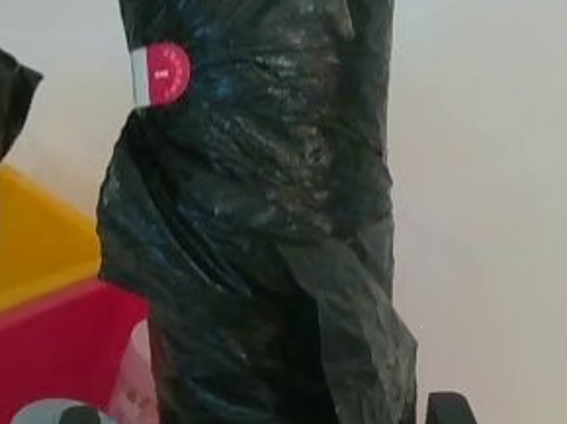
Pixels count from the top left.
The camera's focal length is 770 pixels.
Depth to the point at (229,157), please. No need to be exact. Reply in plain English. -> Seen from the camera, the point at (229,157) lies at a depth of 13 cm.
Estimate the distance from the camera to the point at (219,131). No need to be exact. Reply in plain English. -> The estimated depth of the point at (219,131) from the camera is 13 cm.
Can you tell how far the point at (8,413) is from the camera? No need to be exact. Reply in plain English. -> The depth of the point at (8,413) is 41 cm.
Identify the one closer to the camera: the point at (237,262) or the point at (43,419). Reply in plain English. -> Looking at the point at (237,262) and the point at (43,419), the camera sits closer to the point at (237,262).
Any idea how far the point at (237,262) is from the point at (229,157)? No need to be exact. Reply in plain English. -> The real-world distance between the point at (237,262) and the point at (229,157) is approximately 2 cm.
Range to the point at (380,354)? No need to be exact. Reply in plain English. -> The camera is separated from the point at (380,354) by 12 cm.
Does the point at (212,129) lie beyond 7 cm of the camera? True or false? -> True.
